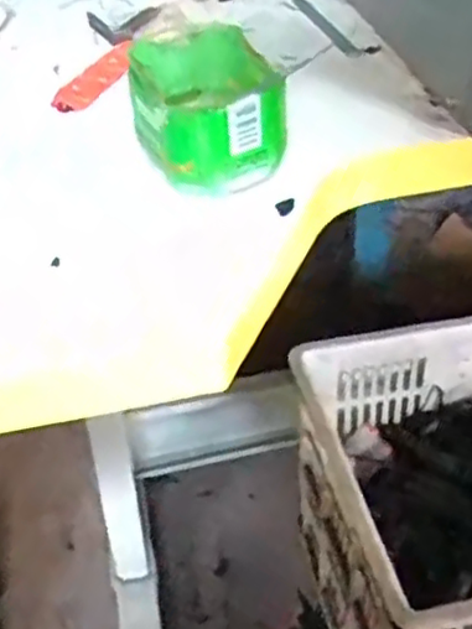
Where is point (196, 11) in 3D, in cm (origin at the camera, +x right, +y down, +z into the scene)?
(-3.3, -25.8, 62.9)

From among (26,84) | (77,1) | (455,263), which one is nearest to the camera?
(26,84)

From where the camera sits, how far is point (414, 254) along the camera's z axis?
1.589 m

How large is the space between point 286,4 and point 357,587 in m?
0.594

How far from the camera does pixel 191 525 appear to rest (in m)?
1.099

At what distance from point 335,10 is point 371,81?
0.448ft

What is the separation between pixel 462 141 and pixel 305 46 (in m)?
0.167

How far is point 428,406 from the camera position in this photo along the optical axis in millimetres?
1023

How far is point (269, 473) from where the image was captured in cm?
112.0

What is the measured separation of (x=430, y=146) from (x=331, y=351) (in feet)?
1.664

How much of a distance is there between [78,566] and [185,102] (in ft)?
2.861

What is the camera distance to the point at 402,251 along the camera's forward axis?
1572mm

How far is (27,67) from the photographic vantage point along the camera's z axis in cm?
57.0

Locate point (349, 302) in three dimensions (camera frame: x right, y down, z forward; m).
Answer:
(0.246, -0.029, 1.681)

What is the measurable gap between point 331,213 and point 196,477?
71.9cm

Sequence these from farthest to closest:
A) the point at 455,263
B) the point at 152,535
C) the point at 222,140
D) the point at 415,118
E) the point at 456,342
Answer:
1. the point at 455,263
2. the point at 152,535
3. the point at 456,342
4. the point at 415,118
5. the point at 222,140

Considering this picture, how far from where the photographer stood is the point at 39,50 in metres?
0.589

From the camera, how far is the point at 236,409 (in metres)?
1.006

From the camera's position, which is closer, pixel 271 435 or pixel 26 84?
pixel 26 84

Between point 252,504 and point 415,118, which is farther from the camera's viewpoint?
point 252,504

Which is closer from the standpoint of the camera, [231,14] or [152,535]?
[231,14]

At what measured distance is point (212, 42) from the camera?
44.8 cm

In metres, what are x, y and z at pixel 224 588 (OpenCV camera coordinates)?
(-0.016, 0.361, 1.073)
